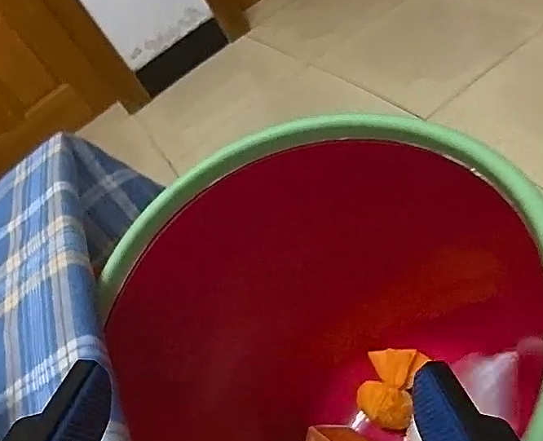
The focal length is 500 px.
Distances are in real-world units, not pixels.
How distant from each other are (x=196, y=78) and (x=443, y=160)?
62.75 inches

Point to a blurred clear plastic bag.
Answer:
(493, 371)

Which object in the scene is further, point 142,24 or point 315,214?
point 142,24

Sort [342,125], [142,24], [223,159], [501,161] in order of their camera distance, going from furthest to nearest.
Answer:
[142,24] > [223,159] > [342,125] > [501,161]

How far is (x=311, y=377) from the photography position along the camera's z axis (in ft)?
1.285

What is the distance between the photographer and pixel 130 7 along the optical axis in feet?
5.102

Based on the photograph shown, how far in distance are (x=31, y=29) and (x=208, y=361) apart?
1.735 meters

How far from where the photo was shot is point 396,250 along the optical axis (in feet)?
0.997

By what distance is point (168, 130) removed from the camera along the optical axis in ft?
5.055

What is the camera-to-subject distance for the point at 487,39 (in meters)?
1.141

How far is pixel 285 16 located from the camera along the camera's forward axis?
172.9cm

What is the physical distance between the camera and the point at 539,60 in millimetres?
1010

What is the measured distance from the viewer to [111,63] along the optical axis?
1628 mm

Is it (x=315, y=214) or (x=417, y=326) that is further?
(x=417, y=326)

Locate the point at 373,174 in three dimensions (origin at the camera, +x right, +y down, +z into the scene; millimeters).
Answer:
(53, -24, 260)

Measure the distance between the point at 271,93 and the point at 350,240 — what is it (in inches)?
45.69

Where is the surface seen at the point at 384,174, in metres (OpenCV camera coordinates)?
(0.058, -0.024, 0.254)

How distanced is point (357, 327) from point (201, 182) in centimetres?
17.6
